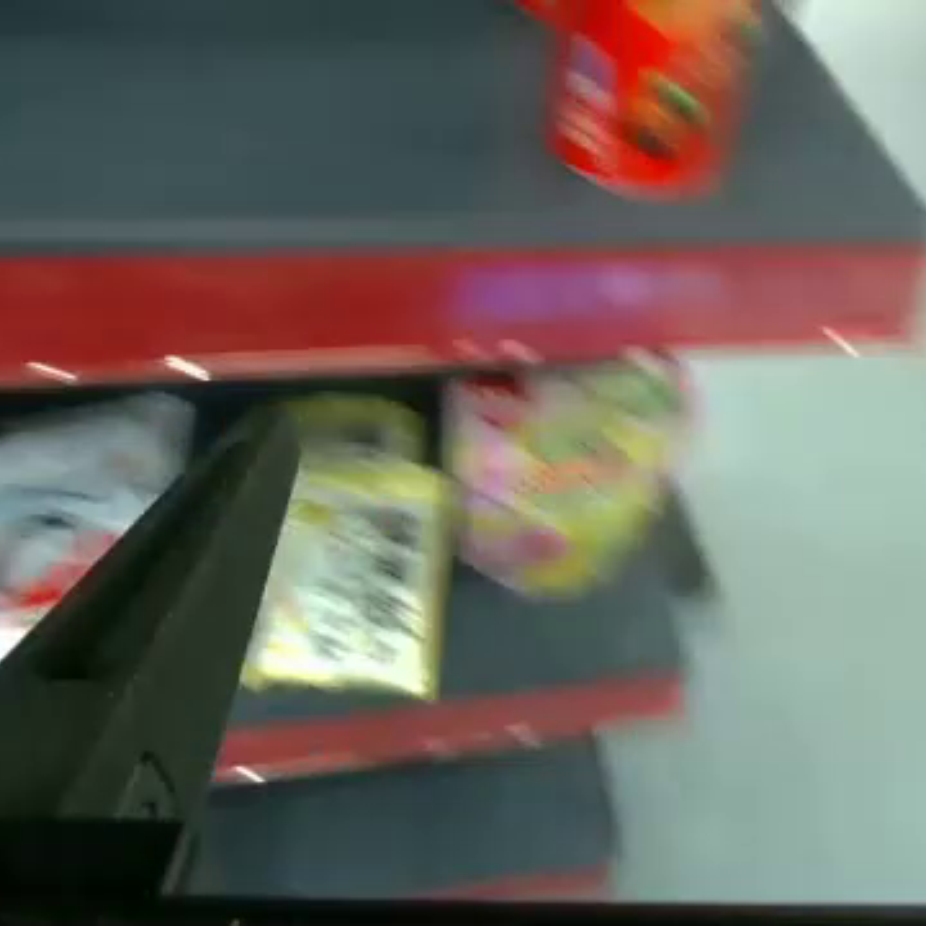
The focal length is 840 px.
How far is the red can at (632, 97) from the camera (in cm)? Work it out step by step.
Real size ≈ 6.7 cm
Edge pixels: (556, 97), (739, 97)
Size in the image = 739 - 556 = 183 px
Depth = focal length * real size / size in the image = 840 * 6.7 / 183 = 30.8 cm
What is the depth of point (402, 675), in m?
0.622
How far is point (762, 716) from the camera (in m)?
1.209
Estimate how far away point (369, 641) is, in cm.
62.9
